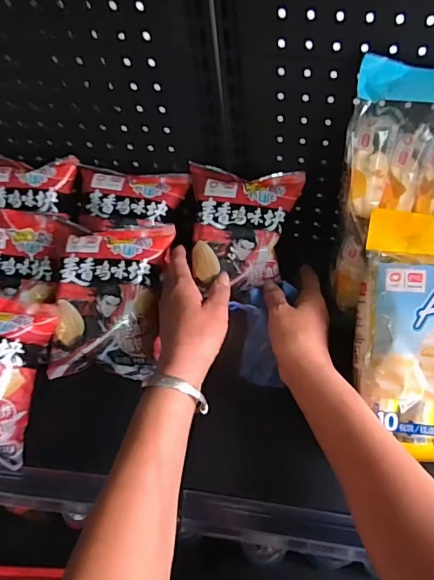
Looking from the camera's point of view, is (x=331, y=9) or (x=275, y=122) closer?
(x=331, y=9)

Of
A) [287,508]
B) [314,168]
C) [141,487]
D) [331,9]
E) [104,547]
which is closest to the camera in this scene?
[104,547]

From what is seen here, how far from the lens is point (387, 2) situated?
372 millimetres

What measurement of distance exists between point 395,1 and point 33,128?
16.12 inches

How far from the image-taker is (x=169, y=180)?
577mm

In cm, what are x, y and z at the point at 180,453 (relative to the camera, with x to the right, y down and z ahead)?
(-2.9, 14.0, 37.7)

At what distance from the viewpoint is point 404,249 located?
16.73 inches

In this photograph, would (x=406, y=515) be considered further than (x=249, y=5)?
No

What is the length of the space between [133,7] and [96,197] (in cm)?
21.0

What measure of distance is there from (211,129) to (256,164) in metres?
0.064

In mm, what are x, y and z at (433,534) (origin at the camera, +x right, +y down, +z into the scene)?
(151, 169, 287)

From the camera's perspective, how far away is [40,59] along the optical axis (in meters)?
0.489

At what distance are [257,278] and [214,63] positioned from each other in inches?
8.99

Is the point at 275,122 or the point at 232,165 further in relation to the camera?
the point at 232,165

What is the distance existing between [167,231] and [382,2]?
0.297m

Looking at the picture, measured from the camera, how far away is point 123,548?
0.984ft

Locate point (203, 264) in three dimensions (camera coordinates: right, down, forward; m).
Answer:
(-0.013, -0.029, 0.545)

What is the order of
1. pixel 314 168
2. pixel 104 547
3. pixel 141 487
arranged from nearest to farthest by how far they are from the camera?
pixel 104 547, pixel 141 487, pixel 314 168

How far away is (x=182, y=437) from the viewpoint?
0.380 metres

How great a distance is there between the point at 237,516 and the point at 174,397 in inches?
6.74

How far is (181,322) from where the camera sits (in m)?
0.418

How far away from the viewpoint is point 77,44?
467 millimetres

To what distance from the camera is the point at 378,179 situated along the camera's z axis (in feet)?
1.384
